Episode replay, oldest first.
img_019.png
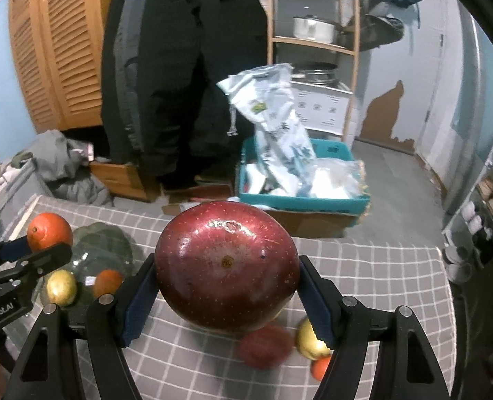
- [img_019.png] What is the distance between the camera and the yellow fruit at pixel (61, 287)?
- Somewhere near 247 mm.
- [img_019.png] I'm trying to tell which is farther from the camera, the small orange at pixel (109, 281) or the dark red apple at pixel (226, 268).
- The small orange is deeper.
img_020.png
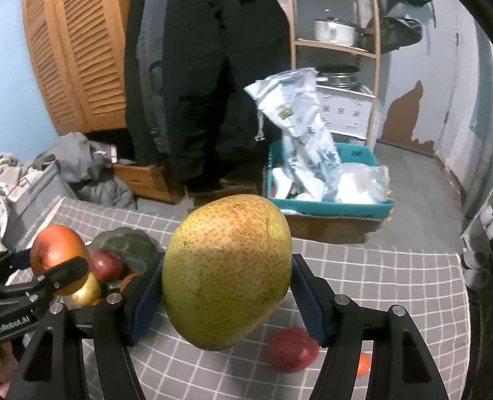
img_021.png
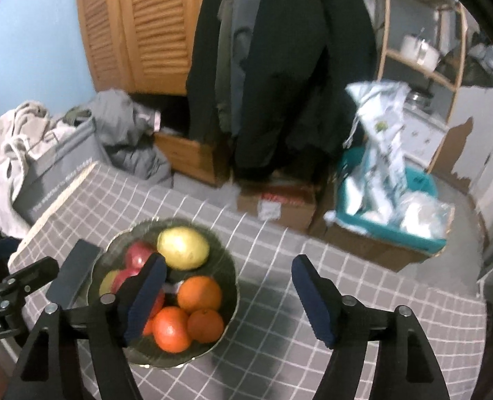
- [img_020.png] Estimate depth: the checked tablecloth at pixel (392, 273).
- Roughly 322 mm from the viewpoint.
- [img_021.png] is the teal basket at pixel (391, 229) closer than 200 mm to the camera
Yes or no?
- No.
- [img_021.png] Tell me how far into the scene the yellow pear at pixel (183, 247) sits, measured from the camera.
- I'd estimate 282 mm.
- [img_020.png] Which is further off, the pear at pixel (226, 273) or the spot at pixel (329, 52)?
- Looks like the spot at pixel (329, 52).
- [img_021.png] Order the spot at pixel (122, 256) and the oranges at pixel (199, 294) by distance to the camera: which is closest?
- Looks like the oranges at pixel (199, 294).
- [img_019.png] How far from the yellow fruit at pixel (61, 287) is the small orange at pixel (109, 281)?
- Around 116 mm, point to point.
